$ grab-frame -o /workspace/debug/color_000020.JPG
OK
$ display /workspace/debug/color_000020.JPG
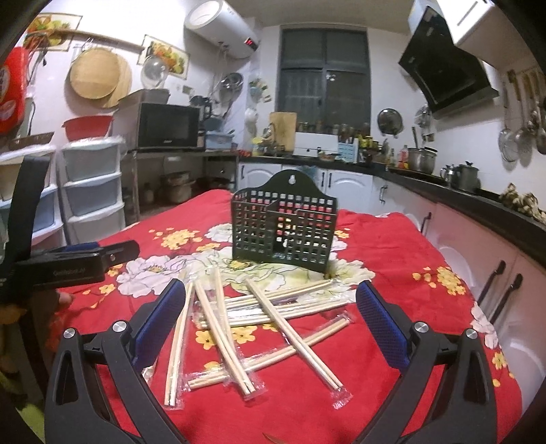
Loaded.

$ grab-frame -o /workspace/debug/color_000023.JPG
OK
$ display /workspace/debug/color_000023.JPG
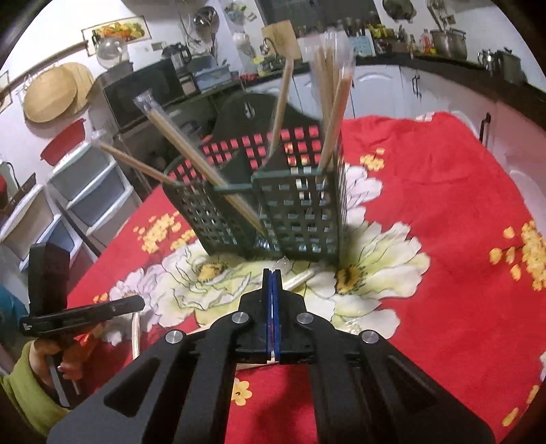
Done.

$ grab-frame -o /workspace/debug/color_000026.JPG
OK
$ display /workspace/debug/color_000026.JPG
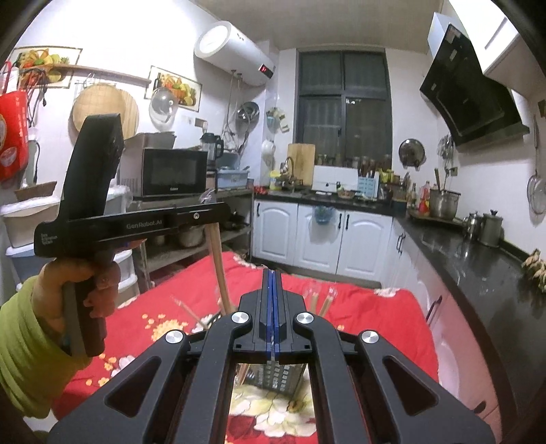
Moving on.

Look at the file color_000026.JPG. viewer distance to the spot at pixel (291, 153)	8 feet
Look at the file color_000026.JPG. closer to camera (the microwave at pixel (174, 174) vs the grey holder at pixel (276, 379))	The grey holder
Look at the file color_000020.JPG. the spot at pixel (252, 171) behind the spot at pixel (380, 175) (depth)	2 feet
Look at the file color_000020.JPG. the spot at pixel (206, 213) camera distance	2 feet
